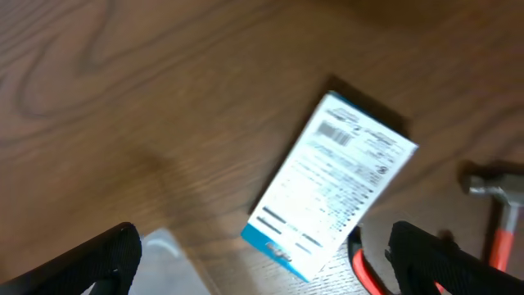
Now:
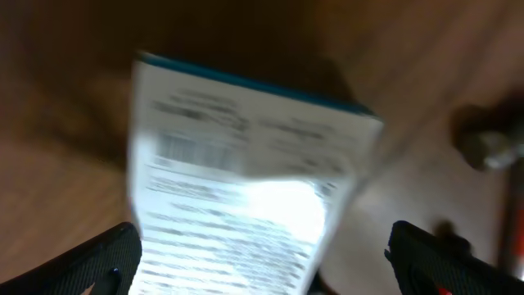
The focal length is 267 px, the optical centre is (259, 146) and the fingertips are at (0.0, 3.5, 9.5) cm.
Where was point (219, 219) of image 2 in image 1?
[329, 169]
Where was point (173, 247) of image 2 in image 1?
[302, 176]
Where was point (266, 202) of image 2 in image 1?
[353, 167]
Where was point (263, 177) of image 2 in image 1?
[357, 154]
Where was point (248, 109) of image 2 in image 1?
[362, 123]
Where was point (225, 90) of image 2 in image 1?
[356, 113]
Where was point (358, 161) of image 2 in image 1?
[402, 160]
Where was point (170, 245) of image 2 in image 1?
[301, 174]
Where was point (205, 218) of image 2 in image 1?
[323, 166]
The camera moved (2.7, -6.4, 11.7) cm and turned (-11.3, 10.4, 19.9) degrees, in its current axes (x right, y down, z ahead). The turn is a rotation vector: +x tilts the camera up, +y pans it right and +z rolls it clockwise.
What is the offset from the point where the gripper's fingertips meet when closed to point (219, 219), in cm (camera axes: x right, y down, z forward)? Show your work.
Same point in image 1: (329, 169)
Lens distortion: small
Without the rotation = (329, 169) rotated by (11.3, -10.4, -19.9) degrees = (275, 101)
Shift in y = 101 − 219 = -118 px
Pixels from centre = 101 − 146 = -45 px
Depth = (focal length × move down − pixels from centre × move ahead) ÷ shift = (267 × (-6.4) − (-45) × 11.7) ÷ (-118) = (-1708.8 − (-526.5)) ÷ (-118) = -1182.3 ÷ (-118) = 10.0 cm
Right of the camera = (x − centre x) × depth ÷ focal length = (219 − 259) × 10.0 ÷ 267 = -1.5 cm
Down from the camera = (y − centre y) × depth ÷ focal length = (219 − 146) × 10.0 ÷ 267 = 2.7 cm
From the fingertips = (right, down, depth) − fingertips = (-1.5, 2.7, 10.0) − (0.0, 3.5, 9.5) = (-1.5, -0.8, 0.5) cm
Between the fingers? maybe
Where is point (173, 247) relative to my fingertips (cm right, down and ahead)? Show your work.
Same point in image 1: (302, 176)
Lens distortion: small
Without the rotation = (302, 176) rotated by (11.3, -10.4, -19.9) degrees = (252, 116)
Shift in y = 116 − 247 = -131 px
Pixels from centre = 116 − 146 = -30 px
Depth = (focal length × move down − pixels from centre × move ahead) ÷ shift = (267 × (-6.4) − (-30) × 11.7) ÷ (-131) = (-1708.8 − (-351)) ÷ (-131) = -1357.8 ÷ (-131) = 10.4 cm
Right of the camera = (x − centre x) × depth ÷ focal length = (173 − 259) × 10.4 ÷ 267 = -3.3 cm
Down from the camera = (y − centre y) × depth ÷ focal length = (247 − 146) × 10.4 ÷ 267 = 3.9 cm
From the fingertips = (right, down, depth) − fingertips = (-3.3, 3.9, 10.4) − (0.0, 3.5, 9.5) = (-3.3, 0.4, 0.9) cm
Between the fingers? maybe
